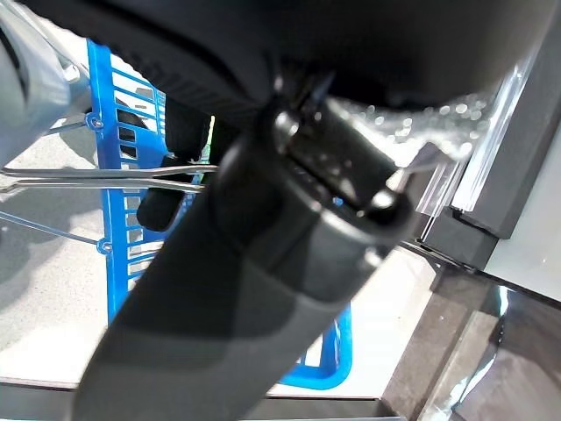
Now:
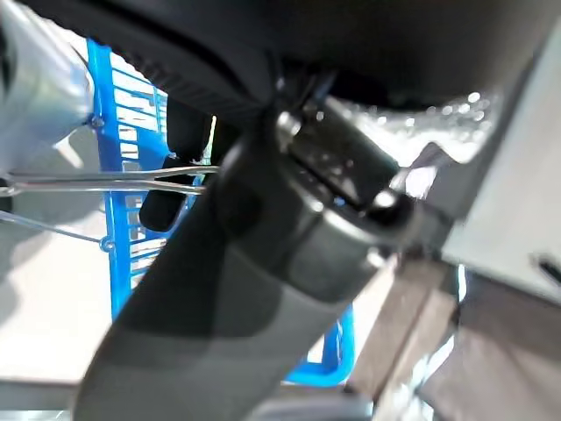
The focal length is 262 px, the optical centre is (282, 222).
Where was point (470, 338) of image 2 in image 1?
[511, 358]
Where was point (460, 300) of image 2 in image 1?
[502, 319]
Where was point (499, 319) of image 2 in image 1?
[542, 340]
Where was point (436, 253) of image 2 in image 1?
[478, 270]
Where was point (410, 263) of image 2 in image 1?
[449, 281]
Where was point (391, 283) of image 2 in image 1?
[428, 301]
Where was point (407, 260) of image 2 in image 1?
[445, 277]
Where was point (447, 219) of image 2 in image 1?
[490, 239]
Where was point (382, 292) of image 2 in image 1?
[419, 310]
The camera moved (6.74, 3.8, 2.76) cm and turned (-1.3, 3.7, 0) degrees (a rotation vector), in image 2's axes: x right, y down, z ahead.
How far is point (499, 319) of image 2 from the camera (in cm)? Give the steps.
Same point in image 1: (542, 340)
Lens distortion: too large to triangulate
Estimated depth ≈ 82.2 cm
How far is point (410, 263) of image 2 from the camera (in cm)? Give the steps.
Same point in image 1: (449, 281)
Lens distortion: small
With the camera's turn undone = (449, 281) rotated by (1.3, -3.7, 0) degrees = (425, 273)
Parallax in x = 425 − 410 = 15 px
Pixels from centre = 425 − 282 = 143 px
Depth = (focal length × move right − pixels from centre × move ahead) / parallax = (262 × 6.74 − 143 × 2.76) / 15 = (1765.88 − 394.68) / 15 = 1371.2 / 15 = 91.4 cm
